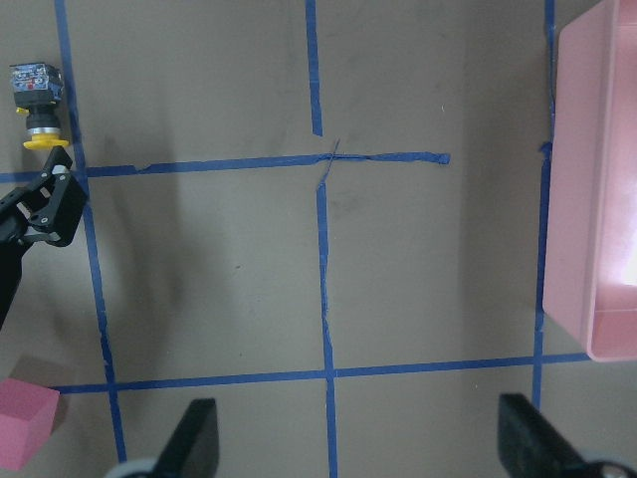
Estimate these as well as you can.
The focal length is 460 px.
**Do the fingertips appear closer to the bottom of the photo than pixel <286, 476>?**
no

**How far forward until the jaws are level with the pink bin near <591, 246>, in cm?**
24.6

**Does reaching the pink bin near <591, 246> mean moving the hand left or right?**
right

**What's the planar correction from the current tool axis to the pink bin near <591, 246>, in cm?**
22.1 right, then 2.8 up

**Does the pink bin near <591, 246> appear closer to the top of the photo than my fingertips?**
yes

